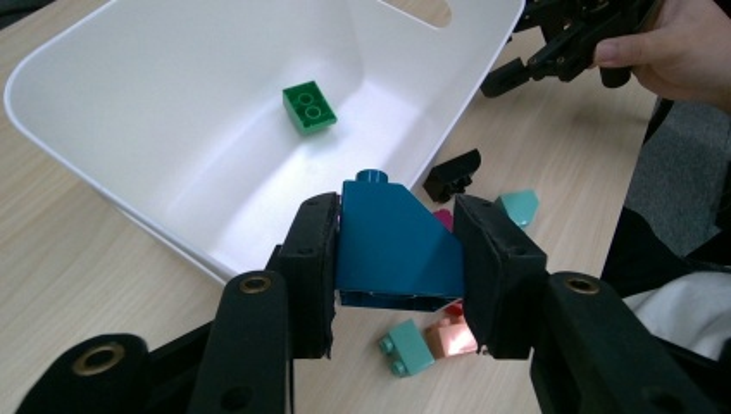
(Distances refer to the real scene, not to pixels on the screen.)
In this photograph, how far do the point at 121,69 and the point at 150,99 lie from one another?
3.0cm

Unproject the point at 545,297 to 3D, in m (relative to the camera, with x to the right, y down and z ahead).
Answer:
(0.035, 0.017, 0.071)

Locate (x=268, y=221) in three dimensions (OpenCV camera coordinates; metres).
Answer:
(-0.078, 0.012, 0.302)

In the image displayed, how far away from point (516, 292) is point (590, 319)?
1.6 centimetres

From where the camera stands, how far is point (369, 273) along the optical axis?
0.093 meters

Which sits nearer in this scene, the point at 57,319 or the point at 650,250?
the point at 57,319

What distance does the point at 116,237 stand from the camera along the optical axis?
0.288 metres

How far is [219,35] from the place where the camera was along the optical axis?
27.1cm

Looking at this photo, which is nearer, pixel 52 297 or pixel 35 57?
pixel 35 57

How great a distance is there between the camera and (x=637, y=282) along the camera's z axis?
0.380 metres

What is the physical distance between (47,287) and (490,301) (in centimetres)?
31.8

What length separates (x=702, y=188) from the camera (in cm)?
119.7

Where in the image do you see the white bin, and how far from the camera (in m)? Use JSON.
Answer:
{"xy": [130, 121], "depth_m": 0.235}

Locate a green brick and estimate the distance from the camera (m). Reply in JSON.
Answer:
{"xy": [309, 107], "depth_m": 0.328}

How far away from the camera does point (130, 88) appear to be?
0.225 m

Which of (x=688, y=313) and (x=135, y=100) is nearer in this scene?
(x=135, y=100)

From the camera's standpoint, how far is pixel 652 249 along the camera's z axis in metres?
0.401

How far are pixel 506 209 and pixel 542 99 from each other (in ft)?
0.582

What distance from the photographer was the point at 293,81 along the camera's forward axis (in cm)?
36.4

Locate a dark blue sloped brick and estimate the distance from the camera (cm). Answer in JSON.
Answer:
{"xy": [392, 242], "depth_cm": 9.8}
